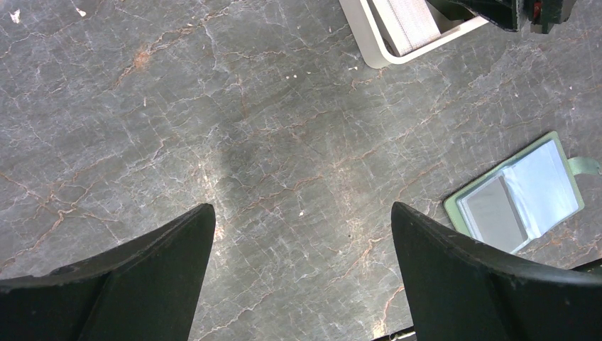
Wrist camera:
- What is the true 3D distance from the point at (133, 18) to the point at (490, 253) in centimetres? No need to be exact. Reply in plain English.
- They're about 31 centimetres apart.
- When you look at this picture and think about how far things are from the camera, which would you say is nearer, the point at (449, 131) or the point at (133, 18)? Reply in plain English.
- The point at (133, 18) is closer.
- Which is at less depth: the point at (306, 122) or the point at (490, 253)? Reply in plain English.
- The point at (490, 253) is nearer the lens.
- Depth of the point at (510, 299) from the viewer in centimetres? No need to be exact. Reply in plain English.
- Its depth is about 6 centimetres.
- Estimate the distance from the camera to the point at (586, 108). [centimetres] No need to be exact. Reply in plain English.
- Estimated at 35 centimetres.
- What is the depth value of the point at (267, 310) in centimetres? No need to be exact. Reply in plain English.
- The depth is 31 centimetres.
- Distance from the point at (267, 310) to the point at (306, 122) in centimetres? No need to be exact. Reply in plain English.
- My estimate is 19 centimetres.
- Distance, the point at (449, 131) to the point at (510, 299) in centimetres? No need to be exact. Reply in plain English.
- It's about 29 centimetres.
